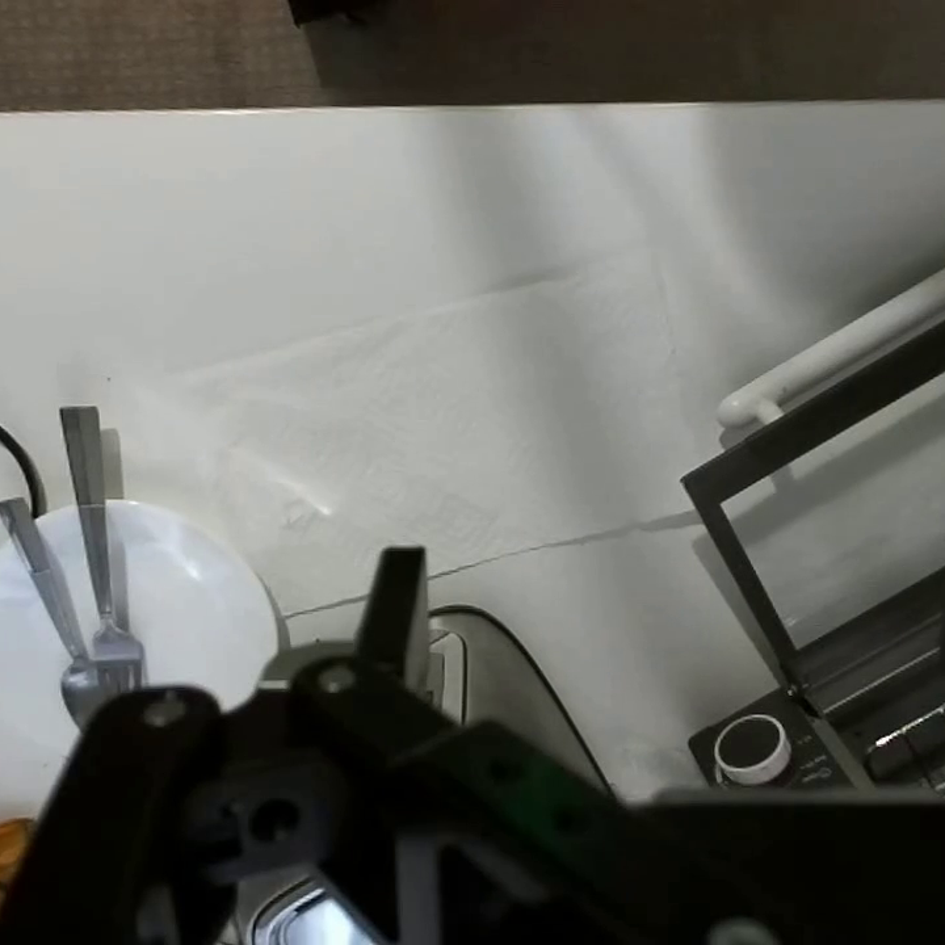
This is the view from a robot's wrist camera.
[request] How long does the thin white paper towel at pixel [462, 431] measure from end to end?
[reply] 27.4cm
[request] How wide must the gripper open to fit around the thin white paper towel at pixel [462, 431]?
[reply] 14.9cm
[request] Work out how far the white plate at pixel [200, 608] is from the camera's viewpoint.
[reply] 56.8cm
